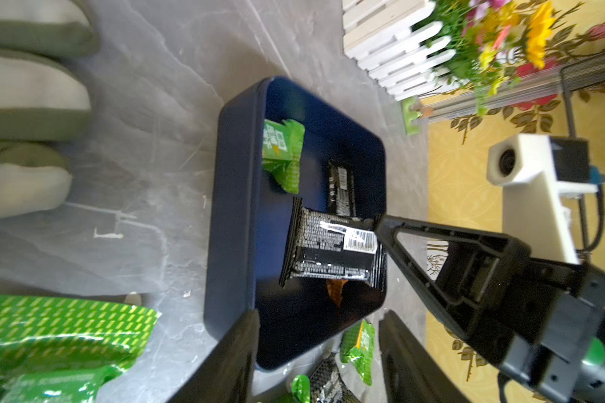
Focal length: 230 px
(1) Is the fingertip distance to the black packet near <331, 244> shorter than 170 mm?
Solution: Yes
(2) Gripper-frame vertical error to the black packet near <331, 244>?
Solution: 24 mm down
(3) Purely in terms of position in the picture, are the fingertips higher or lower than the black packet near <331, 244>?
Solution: Lower
